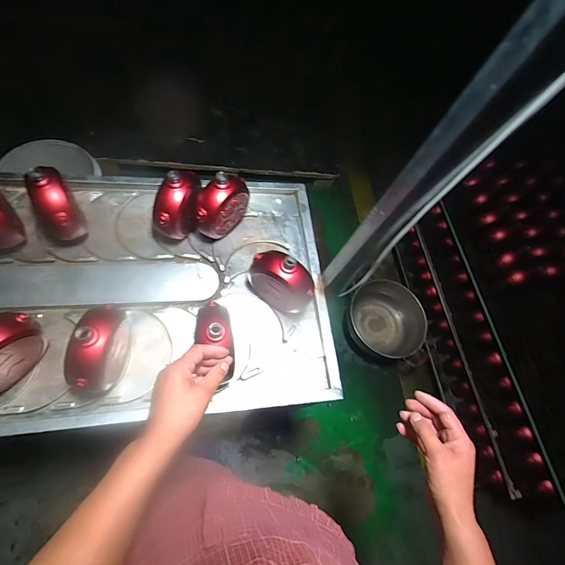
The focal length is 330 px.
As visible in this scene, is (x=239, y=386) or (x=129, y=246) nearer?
(x=239, y=386)

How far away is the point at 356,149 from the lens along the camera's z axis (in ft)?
5.264

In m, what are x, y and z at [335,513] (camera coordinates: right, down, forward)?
(0.198, 0.855, 1.218)

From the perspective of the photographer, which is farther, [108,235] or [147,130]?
[147,130]

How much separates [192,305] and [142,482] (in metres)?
0.395

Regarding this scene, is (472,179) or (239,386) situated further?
(472,179)

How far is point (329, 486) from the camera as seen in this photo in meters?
1.239

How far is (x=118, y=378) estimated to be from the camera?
0.596 metres

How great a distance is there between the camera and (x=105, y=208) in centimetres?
73.9

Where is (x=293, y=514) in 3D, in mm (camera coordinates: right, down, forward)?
(14, 312, 441)

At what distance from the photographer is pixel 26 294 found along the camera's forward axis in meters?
0.619

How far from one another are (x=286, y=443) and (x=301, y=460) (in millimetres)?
83

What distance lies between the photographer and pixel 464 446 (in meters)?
0.403

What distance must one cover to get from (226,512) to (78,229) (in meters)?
0.578

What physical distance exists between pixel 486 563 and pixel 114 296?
687mm

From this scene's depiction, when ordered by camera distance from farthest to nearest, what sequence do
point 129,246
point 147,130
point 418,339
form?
point 147,130 → point 418,339 → point 129,246

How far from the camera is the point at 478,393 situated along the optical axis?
3.998 ft

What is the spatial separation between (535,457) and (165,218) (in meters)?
1.260

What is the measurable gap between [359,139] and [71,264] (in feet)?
4.471

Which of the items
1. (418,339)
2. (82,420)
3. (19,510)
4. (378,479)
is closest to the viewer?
(82,420)

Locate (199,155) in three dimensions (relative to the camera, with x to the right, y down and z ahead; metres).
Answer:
(-0.409, -0.627, 1.619)

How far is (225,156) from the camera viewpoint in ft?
5.333

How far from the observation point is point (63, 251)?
2.235ft
